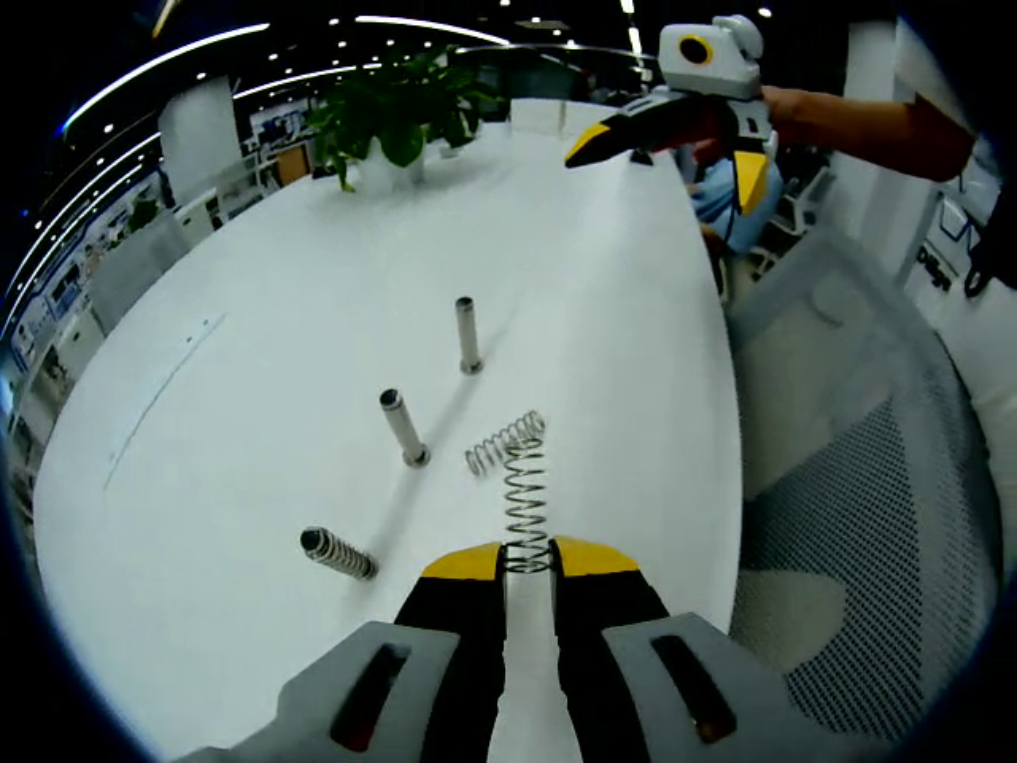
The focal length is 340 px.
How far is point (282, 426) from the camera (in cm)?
21.2
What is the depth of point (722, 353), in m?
0.273
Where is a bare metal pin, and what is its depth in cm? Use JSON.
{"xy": [415, 452], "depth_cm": 19.2}
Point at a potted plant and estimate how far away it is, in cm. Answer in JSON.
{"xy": [442, 107], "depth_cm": 43.5}
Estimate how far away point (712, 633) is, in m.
0.048
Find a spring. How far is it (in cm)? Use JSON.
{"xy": [485, 453], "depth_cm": 20.6}
